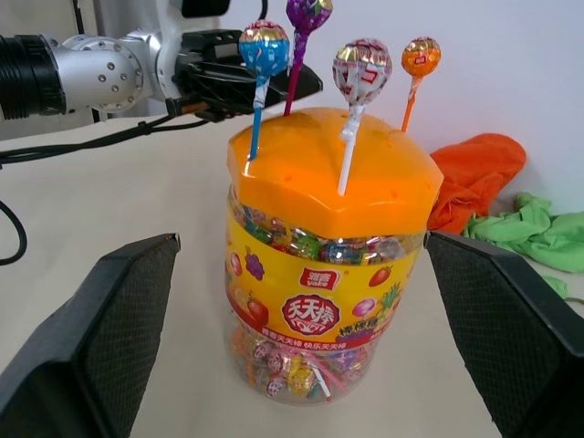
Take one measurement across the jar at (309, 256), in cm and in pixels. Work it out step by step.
True size ≈ 12.6 cm
Opposite edges: (226, 254), (414, 259)
Apparent size = √((414 − 226)² + (259 − 254)²) = 188 px
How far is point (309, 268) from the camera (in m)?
0.209
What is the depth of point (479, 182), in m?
0.557
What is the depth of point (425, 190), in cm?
19.8
